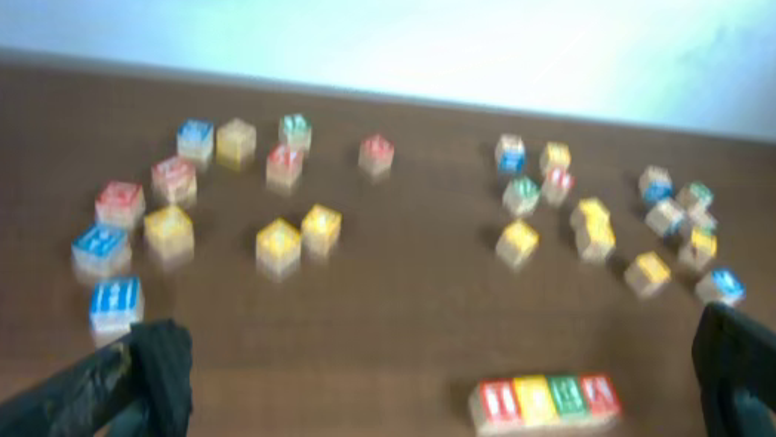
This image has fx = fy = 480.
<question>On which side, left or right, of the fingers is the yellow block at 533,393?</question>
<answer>right</answer>
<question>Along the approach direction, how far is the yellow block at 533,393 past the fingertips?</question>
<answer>20.7 cm</answer>
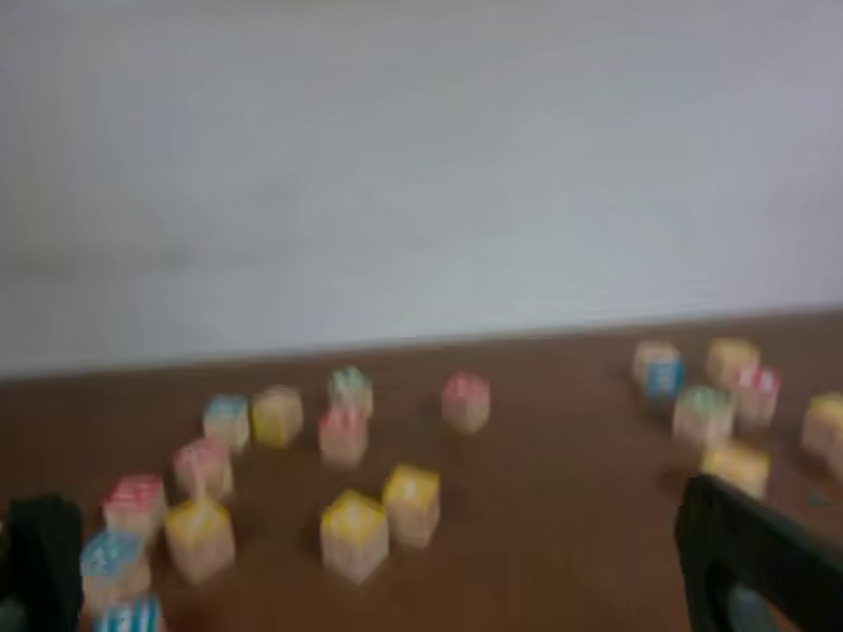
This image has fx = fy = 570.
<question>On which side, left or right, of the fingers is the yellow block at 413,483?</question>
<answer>right</answer>
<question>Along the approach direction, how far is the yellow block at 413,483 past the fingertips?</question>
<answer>21.8 cm</answer>
